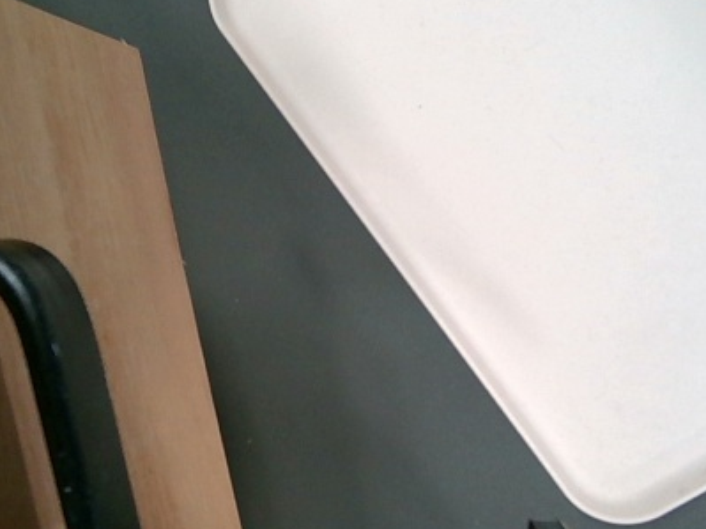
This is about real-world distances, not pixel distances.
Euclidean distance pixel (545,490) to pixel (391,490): 3.5 in
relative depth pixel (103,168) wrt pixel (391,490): -7.3 in
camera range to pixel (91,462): 4.6 in
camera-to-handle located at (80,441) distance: 4.5 in
